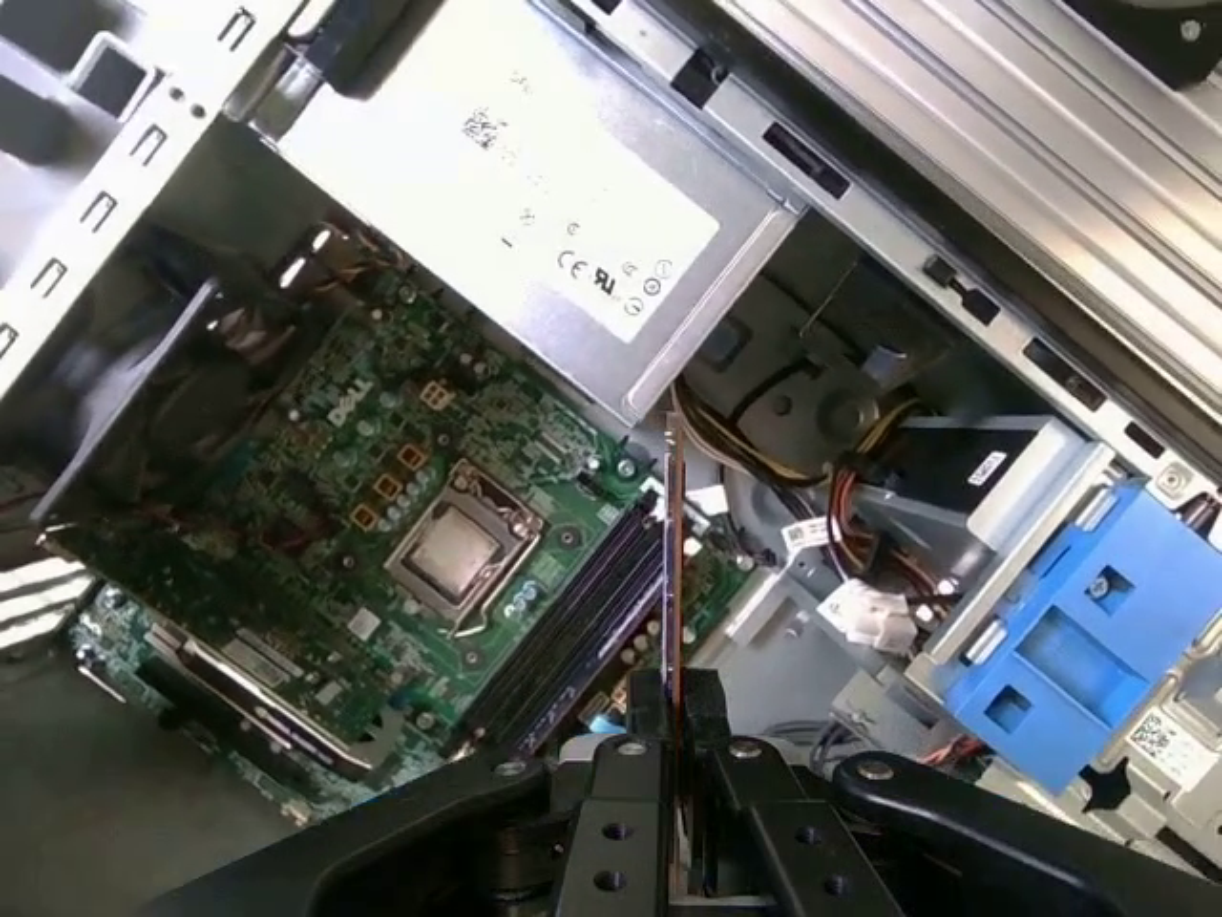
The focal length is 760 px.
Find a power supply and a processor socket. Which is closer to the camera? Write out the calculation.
Power supply: at (556, 213), depth: about 21.3 cm
Processor socket: at (461, 554), depth: about 35.8 cm
Comparison: 21.3 < 35.8
Closer to the camera: power supply
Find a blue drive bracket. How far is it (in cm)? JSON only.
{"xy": [1070, 652], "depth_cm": 21.5}
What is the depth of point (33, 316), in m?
0.199
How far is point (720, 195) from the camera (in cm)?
21.3
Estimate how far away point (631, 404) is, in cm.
21.6
